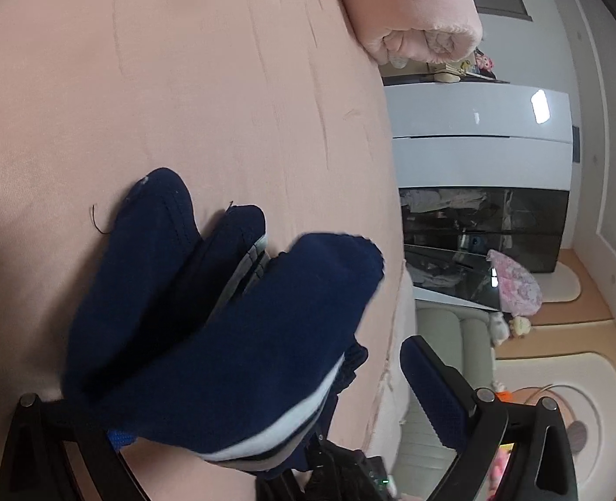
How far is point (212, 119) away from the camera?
0.12 meters

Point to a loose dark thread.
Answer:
[95, 220]

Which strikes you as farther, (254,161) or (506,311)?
(506,311)

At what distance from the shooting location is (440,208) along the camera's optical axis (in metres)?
1.83

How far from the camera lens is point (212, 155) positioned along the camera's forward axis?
0.12 m

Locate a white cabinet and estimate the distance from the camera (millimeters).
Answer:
(480, 141), 1454 millimeters

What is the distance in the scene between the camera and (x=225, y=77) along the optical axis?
128 millimetres

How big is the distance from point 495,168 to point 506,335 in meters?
1.11

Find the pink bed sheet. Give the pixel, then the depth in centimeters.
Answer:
(161, 89), 9.0 centimeters

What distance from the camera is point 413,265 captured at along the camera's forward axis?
2139 millimetres

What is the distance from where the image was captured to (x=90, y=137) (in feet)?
0.21

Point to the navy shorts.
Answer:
(222, 343)

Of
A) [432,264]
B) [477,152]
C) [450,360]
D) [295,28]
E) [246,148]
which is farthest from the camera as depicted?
[432,264]

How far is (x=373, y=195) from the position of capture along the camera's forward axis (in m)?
0.53

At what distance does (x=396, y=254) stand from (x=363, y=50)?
70.9cm

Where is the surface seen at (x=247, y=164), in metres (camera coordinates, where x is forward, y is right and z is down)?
(0.152, -0.036, -0.051)

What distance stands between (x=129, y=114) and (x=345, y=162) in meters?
0.30

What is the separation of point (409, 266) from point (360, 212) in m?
1.92

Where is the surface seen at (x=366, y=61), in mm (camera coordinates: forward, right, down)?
(631, 179, -546)

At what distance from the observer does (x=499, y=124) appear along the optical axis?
4.388 feet

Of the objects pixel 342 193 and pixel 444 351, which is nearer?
pixel 342 193
